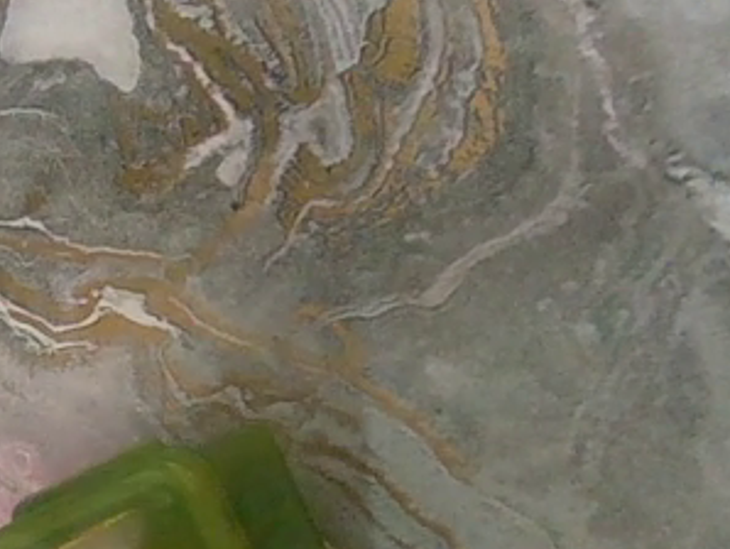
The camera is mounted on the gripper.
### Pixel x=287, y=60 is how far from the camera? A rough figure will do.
11 centimetres

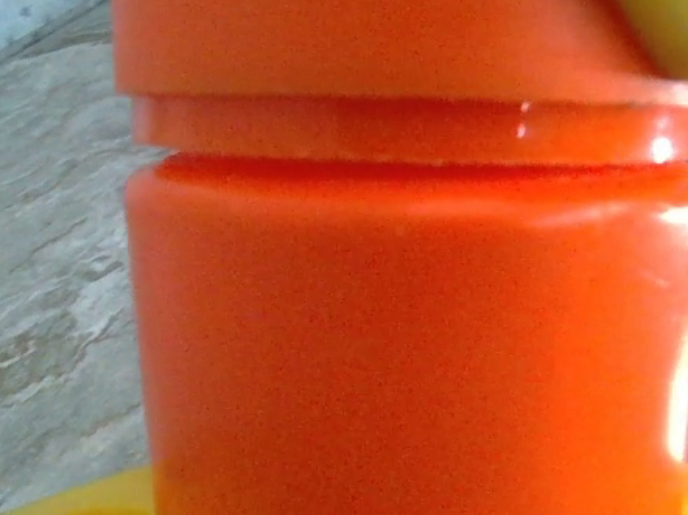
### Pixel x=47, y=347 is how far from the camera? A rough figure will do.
39 centimetres

